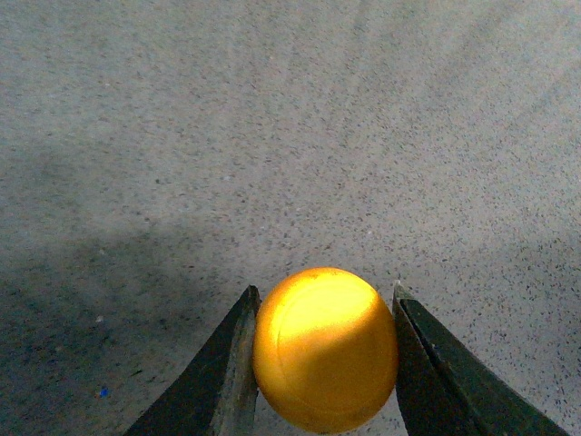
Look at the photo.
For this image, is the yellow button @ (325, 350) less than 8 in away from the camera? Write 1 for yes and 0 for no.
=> 1
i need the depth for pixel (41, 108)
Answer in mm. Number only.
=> 246
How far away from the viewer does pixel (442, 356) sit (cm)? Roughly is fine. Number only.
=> 7
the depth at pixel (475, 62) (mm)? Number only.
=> 413
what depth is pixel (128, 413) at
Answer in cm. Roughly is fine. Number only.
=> 17
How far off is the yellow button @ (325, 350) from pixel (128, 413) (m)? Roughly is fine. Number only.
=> 0.14
